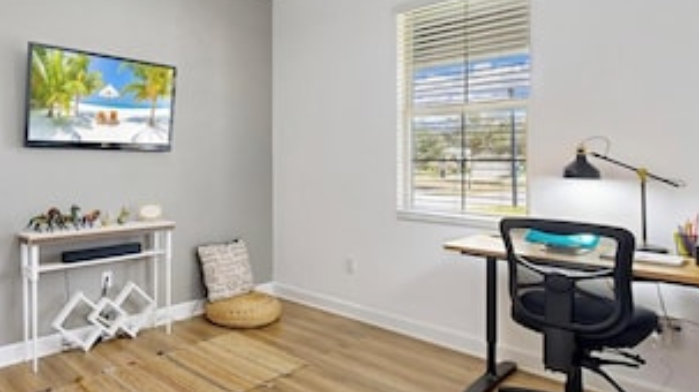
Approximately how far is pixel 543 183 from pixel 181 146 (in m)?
2.38

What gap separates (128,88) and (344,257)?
2026 mm

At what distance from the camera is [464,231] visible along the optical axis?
3.41m

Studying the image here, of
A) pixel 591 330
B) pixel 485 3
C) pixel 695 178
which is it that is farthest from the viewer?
pixel 485 3

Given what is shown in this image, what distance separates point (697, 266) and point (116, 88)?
125 inches

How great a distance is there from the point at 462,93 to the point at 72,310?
9.42 ft

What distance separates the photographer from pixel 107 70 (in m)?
2.97

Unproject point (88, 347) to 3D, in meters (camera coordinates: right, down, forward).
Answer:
(-1.66, 0.94, 2.93)

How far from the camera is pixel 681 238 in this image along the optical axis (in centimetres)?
270

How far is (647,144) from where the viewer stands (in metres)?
2.83

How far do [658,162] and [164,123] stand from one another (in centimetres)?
287

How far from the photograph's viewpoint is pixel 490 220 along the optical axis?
3342 mm

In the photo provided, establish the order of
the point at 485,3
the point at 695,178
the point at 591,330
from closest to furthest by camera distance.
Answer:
the point at 591,330, the point at 695,178, the point at 485,3

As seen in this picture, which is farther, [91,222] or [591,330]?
[91,222]

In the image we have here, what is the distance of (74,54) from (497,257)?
2.65m

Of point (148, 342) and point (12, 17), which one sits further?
point (148, 342)

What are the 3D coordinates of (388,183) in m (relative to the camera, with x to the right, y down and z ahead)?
(0.21, -0.11, 3.71)

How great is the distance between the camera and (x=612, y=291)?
246 centimetres

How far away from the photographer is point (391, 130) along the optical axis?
367cm

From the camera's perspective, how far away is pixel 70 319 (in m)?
2.97

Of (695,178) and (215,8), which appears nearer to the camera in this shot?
(695,178)

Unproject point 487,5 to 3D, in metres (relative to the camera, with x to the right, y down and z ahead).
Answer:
(0.79, -1.20, 3.28)

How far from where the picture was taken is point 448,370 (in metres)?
3.13
